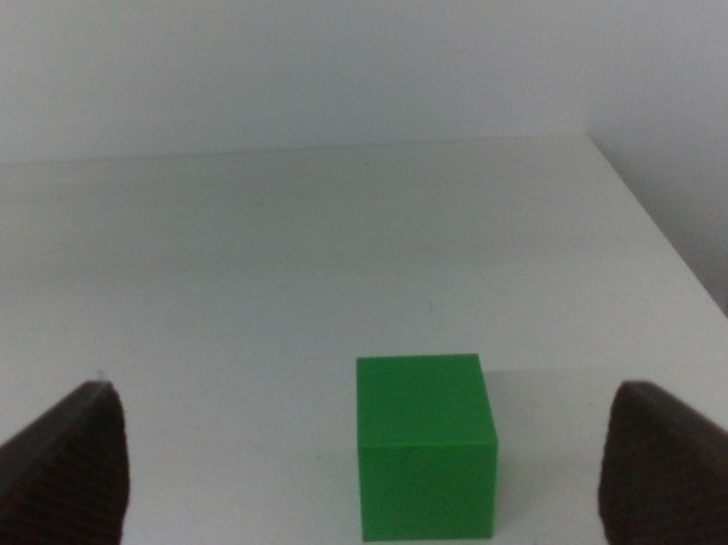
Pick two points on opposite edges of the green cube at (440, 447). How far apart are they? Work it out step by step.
Actual span ≈ 5.0 cm
Edges: (357, 449), (496, 446)
Span in the image = √((496 - 357)² + (449 - 446)²) = 139 px
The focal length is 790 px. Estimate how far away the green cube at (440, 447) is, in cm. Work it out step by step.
Depth = focal length · actual span / span in the image = 790 · 5.0 / 139 = 28.4 cm
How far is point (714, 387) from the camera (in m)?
0.386
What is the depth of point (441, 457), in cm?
28.8
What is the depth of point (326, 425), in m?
0.378
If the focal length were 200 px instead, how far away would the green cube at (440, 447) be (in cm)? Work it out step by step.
Depth = focal length · actual span / span in the image = 200 · 5.0 / 139 = 7.2 cm
